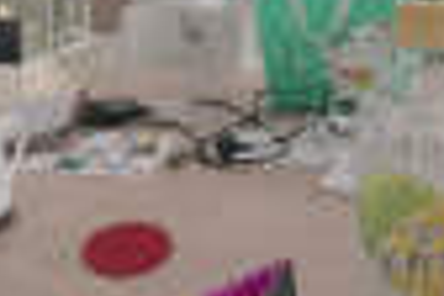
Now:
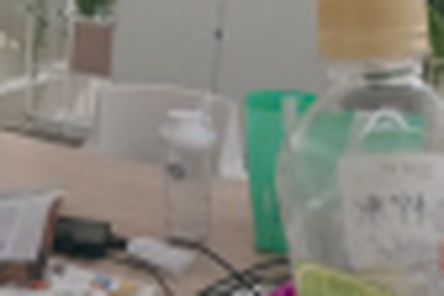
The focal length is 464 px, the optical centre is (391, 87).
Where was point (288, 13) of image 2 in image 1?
out of view
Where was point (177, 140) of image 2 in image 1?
[192, 7]
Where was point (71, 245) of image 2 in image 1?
[98, 116]
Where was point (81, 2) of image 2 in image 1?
out of view
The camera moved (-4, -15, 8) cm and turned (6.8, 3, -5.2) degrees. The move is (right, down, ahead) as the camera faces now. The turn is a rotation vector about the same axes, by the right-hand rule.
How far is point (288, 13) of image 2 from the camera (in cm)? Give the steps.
Match in image 1: out of view, so can't triangulate
Depth by eye ≈ 292.0 cm
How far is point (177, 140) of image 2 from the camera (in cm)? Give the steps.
Match in image 1: (192, 7)
Lens distortion: too large to triangulate
Depth by eye ≈ 60.4 cm
